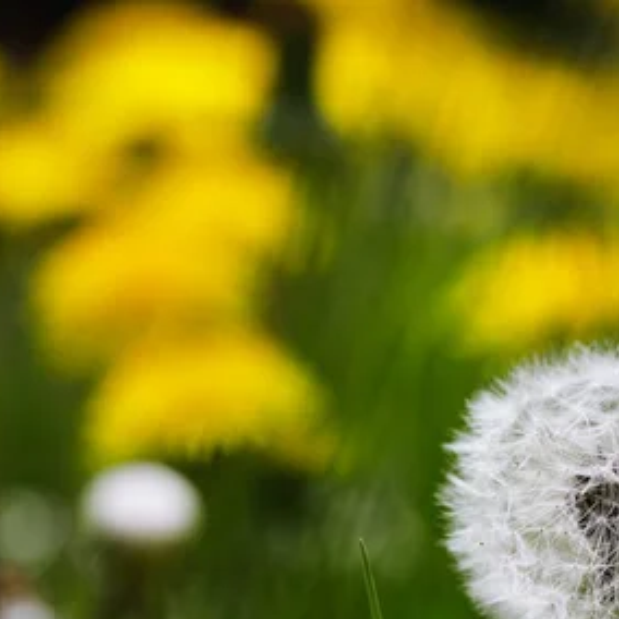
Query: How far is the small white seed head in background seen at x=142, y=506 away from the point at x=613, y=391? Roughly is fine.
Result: Roughly 102 millimeters
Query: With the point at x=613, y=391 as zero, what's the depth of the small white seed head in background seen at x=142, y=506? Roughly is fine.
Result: Roughly 79 millimeters
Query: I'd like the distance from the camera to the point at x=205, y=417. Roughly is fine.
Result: Roughly 395 millimeters
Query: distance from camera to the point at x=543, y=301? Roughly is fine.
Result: Roughly 427 millimeters
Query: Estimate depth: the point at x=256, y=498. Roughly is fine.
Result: Roughly 418 millimeters
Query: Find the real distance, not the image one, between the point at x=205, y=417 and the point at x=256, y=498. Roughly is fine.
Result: Roughly 29 millimeters
